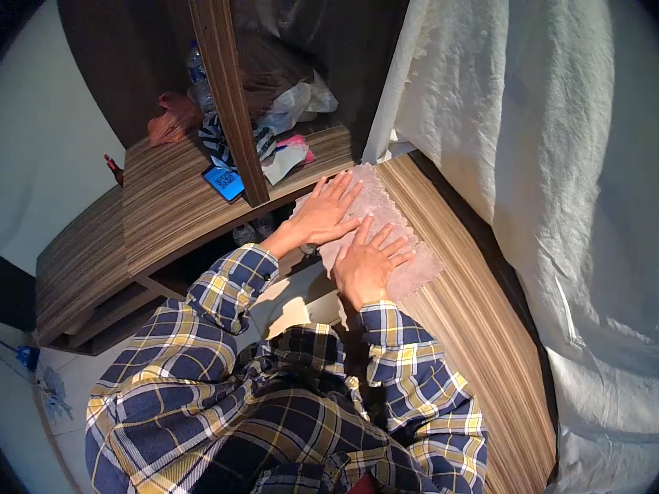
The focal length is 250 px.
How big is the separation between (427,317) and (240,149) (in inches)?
17.74

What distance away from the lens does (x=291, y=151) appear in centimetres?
65.6

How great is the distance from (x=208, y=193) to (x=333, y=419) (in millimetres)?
637

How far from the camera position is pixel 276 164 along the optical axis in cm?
63.5

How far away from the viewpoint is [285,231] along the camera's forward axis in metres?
0.384

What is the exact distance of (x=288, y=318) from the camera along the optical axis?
110.9 centimetres

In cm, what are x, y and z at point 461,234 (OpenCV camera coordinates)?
(25.5, -2.5, 44.2)

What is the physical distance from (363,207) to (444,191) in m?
0.188

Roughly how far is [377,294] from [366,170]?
28.1 cm

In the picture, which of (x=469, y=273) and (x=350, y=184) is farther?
(x=350, y=184)

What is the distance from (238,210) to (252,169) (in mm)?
167

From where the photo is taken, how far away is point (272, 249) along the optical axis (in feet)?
1.219

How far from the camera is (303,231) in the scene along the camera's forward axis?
0.396 meters

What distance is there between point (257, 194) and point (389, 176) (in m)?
0.304

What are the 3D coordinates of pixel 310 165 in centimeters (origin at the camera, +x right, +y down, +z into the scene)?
(-5.4, -22.7, 68.2)

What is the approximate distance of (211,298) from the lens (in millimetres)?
307

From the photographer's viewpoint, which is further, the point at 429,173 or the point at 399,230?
the point at 429,173

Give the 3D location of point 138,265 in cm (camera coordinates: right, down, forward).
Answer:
(-53.4, 4.7, 55.6)

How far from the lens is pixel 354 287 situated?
326 mm

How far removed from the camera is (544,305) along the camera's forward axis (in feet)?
0.977
